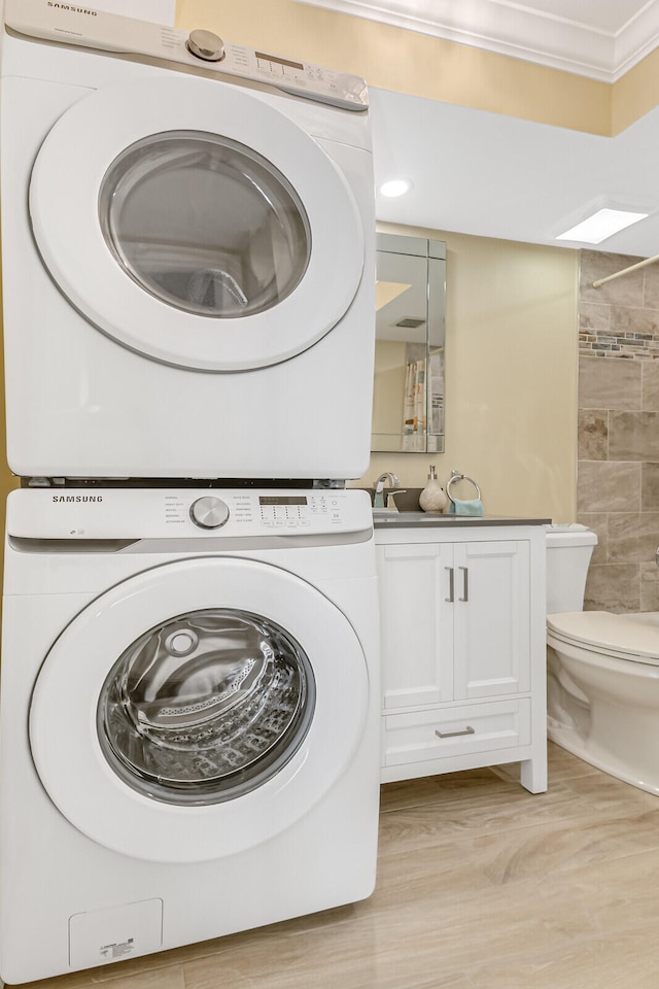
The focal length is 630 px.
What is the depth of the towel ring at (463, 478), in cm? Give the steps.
Edges: (445, 488), (479, 488)
Real size ~ 14.5 cm
Size in the image = 479 - 445 = 34 px
Distance = focal length * real size / size in the image = 630 * 14.5 / 34 = 268.7 cm
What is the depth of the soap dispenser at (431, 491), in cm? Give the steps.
Edges: (433, 464), (433, 513)
Real size ~ 19.0 cm
Size in the image = 513 - 464 = 49 px
Distance = focal length * real size / size in the image = 630 * 19.0 / 49 = 244.3 cm
